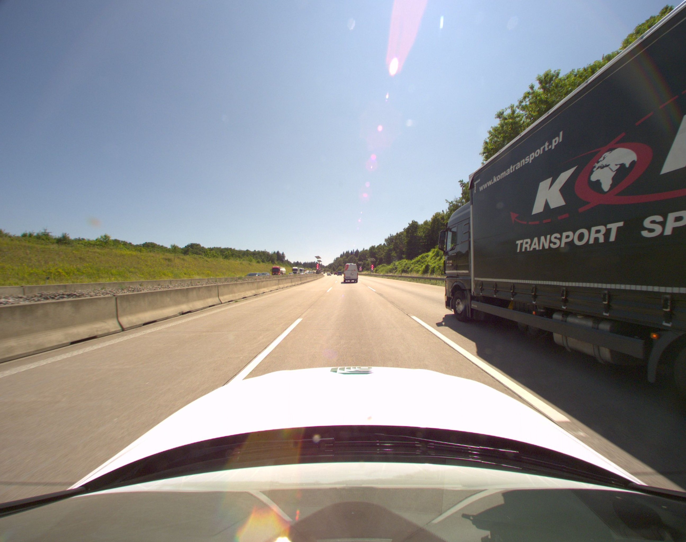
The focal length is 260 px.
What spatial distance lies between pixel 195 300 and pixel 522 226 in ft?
39.0

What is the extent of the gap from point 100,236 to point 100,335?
4797cm

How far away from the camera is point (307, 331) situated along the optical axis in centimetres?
674

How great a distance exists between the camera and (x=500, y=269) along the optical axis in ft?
18.1

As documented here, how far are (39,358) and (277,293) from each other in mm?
15060

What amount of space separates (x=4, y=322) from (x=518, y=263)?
9795mm

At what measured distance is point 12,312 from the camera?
5.00 metres

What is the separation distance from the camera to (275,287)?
78.0 feet

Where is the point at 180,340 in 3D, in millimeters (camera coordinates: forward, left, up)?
(6048, 3935, -1649)

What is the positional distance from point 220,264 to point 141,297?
70620 millimetres

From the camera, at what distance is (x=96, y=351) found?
5.29m

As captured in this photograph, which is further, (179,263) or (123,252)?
(179,263)

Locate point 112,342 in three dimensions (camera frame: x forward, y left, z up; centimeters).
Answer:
(605, 554, -170)

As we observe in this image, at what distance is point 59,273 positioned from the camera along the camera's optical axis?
27306 mm

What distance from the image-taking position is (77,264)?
3098 cm

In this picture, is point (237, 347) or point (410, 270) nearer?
point (237, 347)

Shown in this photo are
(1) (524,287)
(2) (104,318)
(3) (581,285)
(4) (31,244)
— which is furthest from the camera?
(4) (31,244)

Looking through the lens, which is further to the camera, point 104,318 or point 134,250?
point 134,250

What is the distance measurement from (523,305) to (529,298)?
3.95ft

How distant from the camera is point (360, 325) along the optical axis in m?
7.29

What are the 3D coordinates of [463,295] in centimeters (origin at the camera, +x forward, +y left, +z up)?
(736, -331, -73)

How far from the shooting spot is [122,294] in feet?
29.9

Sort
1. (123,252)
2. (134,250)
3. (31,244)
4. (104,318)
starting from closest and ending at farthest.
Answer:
(104,318), (31,244), (123,252), (134,250)
